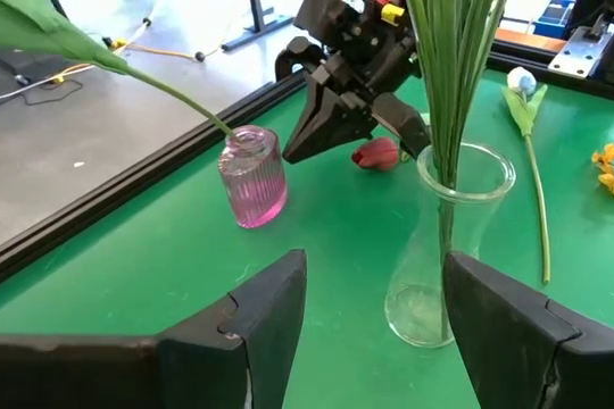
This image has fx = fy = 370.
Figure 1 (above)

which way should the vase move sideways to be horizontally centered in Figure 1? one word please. Left
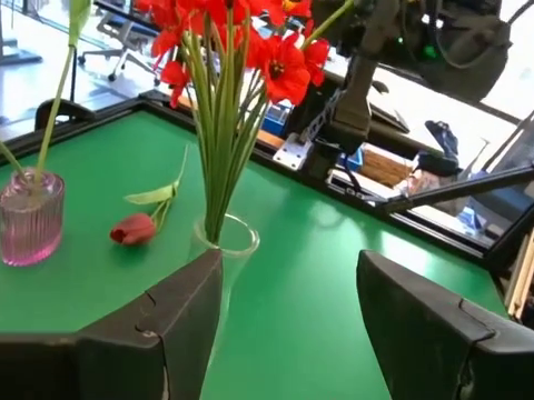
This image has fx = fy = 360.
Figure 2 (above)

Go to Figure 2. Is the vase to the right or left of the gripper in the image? Left
